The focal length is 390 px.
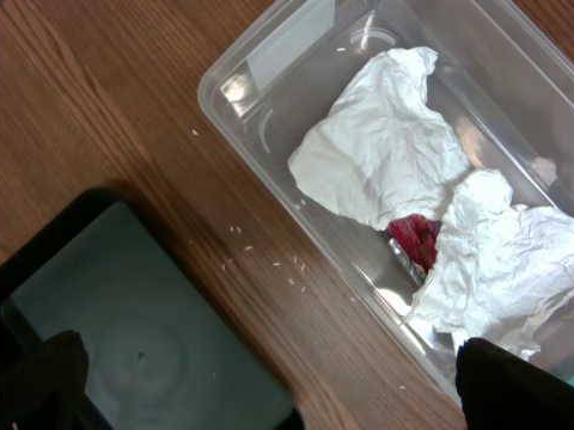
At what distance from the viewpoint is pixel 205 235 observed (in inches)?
13.80

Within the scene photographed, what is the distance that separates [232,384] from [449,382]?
188 mm

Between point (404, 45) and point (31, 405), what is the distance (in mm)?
363

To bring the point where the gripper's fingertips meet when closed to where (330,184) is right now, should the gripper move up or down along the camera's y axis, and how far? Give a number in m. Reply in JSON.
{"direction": "up", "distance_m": 0.059}

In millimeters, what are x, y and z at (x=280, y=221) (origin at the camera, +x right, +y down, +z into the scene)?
(-6, 6, 349)

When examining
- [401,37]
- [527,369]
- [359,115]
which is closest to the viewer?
[527,369]

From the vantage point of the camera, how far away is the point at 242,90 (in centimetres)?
34.7

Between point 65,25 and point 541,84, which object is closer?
point 541,84

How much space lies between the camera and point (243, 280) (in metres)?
0.349

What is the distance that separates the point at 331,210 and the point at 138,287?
18.7 centimetres

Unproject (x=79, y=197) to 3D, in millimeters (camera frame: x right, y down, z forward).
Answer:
(-180, -15, 330)

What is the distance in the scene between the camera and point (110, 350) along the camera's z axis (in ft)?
1.143

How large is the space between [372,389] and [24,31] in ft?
1.525

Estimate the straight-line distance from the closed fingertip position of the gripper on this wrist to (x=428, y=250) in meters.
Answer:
0.238

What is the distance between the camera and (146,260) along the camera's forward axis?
1.142 ft

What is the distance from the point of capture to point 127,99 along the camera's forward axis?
0.355 m

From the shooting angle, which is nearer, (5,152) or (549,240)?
(549,240)

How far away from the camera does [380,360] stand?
344 mm

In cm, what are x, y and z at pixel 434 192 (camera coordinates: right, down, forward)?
(11.5, -1.7, 30.7)

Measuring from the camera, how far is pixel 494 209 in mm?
320

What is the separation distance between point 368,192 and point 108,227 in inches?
9.20

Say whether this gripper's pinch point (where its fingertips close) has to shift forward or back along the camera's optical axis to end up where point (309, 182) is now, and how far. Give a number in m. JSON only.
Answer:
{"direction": "forward", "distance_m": 0.227}

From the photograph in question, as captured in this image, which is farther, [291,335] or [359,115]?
[291,335]

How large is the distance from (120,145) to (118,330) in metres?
0.171

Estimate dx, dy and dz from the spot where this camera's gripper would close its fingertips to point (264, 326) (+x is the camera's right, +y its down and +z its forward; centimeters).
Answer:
(-1.6, 6.6, 25.3)

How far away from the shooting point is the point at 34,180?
356 millimetres

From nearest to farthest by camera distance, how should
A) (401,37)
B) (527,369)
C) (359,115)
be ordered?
(527,369) → (359,115) → (401,37)
